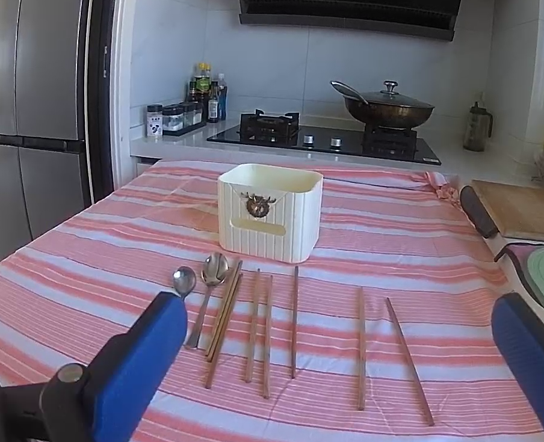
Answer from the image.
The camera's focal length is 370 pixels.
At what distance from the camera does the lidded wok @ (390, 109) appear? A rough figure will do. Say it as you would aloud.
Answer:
One hundred eight centimetres
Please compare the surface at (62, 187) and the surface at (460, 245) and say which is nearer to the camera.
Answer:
The surface at (460, 245)
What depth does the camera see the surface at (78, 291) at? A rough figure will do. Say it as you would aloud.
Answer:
Fifty centimetres
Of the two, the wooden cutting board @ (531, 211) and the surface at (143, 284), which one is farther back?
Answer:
The wooden cutting board @ (531, 211)
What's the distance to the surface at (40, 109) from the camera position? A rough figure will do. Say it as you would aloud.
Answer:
One hundred sixteen centimetres
